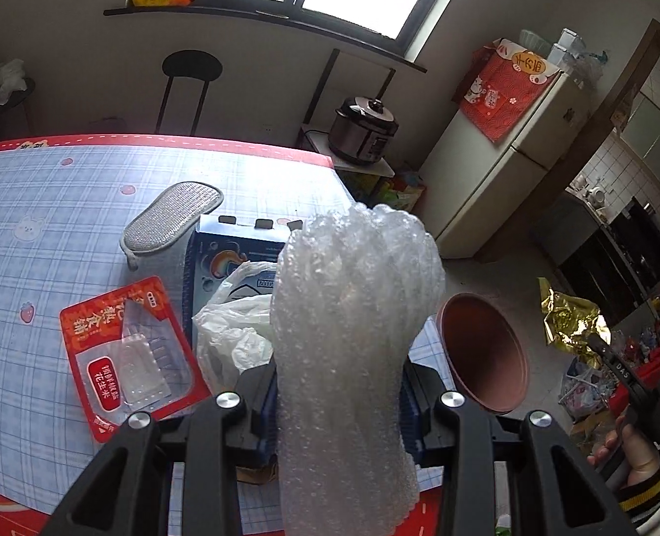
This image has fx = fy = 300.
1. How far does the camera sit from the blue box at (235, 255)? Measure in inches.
12.2 in, roughly.
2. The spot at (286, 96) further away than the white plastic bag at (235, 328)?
yep
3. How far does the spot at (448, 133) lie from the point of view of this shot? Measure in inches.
The depth is 61.4 in.
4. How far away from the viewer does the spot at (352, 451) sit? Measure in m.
Its depth is about 0.078 m.
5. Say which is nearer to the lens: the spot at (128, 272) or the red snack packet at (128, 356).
the red snack packet at (128, 356)
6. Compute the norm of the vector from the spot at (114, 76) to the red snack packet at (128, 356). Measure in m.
Just about 1.288 m.
